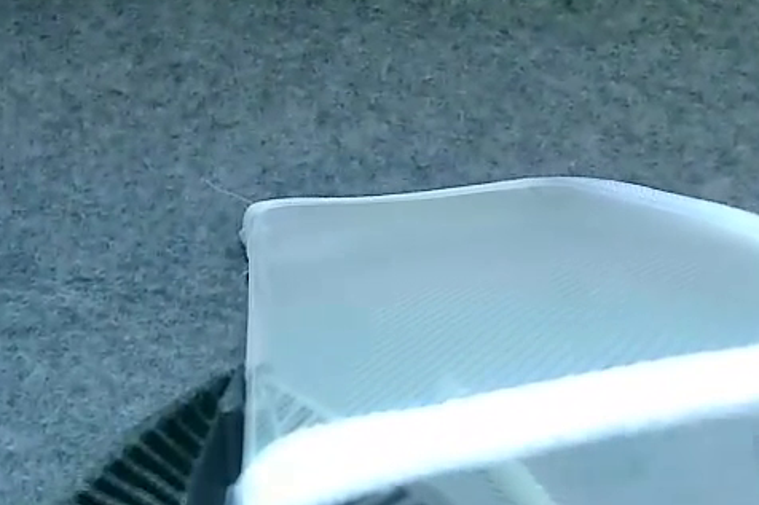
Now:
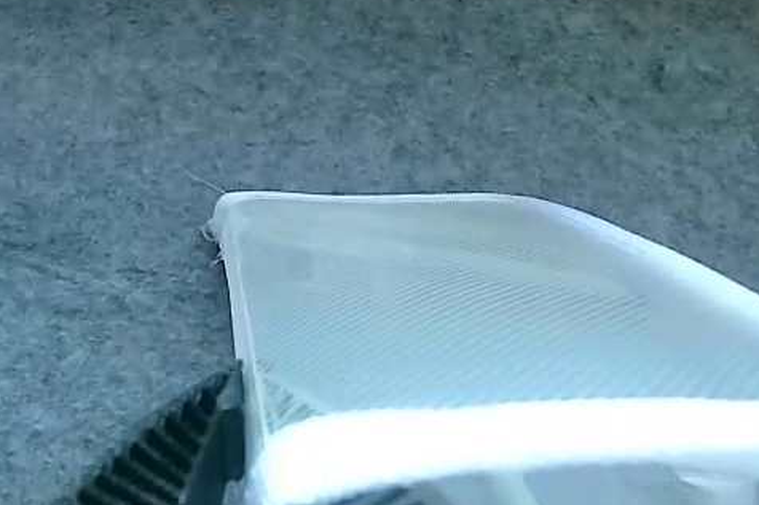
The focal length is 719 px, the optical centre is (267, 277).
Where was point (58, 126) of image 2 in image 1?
out of view
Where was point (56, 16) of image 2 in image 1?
out of view
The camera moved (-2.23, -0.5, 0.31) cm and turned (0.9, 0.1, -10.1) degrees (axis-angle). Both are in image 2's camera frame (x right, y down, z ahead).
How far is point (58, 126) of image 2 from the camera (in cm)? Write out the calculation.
Match in image 1: out of view, so can't triangulate
Depth ≈ 31.6 cm
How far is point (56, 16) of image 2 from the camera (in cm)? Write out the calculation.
Match in image 1: out of view, so can't triangulate
Depth ≈ 33.8 cm
